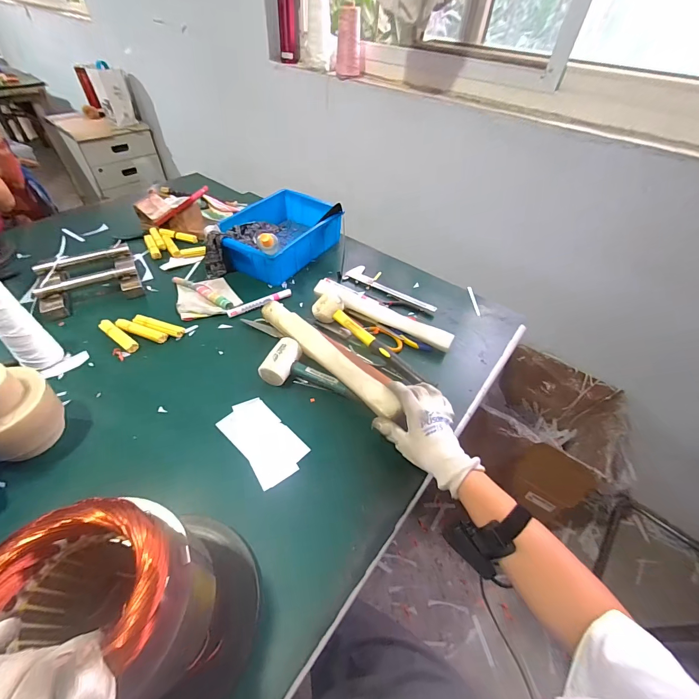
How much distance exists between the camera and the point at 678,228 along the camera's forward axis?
91.6 cm

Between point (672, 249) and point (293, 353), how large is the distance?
3.904 feet

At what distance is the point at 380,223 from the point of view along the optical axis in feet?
4.53

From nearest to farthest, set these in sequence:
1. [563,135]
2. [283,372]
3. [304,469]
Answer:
[304,469] < [283,372] < [563,135]

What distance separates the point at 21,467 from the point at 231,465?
0.29 metres

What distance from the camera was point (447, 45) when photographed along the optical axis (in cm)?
98.1

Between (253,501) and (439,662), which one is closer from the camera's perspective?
(253,501)

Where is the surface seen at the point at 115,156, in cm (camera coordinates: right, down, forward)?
(-145.2, -119.6, 207.7)

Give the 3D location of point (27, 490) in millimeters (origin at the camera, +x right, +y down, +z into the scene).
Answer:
(-430, 188, 448)

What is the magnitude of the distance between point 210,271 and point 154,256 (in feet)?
0.56

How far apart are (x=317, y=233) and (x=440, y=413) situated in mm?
544

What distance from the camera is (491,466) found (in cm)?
104.1

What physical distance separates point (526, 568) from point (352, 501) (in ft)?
0.69

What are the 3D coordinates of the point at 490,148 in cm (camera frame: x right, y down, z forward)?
(43.0, -61.6, 102.5)

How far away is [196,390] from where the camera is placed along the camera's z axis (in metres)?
0.57

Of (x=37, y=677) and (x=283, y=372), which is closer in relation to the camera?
(x=37, y=677)

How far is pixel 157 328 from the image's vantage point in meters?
0.64

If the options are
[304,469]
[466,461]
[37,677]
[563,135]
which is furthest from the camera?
[563,135]

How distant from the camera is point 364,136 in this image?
1.20 m

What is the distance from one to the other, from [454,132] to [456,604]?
1.46 m

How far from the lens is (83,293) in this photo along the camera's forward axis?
2.308 feet

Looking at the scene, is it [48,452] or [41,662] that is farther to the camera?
[48,452]

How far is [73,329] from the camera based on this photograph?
0.65 meters
